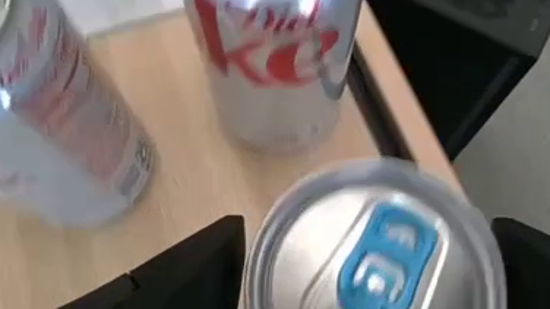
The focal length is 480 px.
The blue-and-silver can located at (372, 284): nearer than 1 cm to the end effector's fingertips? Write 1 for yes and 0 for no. 0
